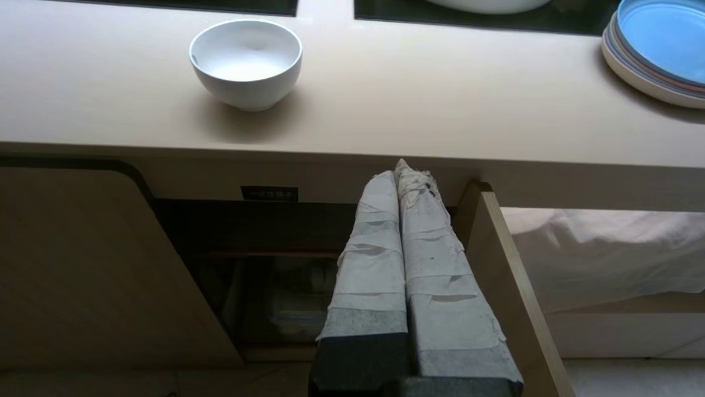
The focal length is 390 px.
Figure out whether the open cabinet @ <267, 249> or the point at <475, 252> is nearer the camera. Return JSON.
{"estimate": "point at <475, 252>"}
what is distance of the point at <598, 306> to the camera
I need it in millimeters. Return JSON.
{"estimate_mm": 890}
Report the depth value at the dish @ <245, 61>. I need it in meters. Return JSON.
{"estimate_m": 0.465}
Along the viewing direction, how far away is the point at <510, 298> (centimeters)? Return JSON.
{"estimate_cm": 39.7}
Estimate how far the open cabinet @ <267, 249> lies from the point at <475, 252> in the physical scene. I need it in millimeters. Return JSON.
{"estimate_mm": 463}
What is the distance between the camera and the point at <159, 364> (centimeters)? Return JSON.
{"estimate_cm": 110.4}
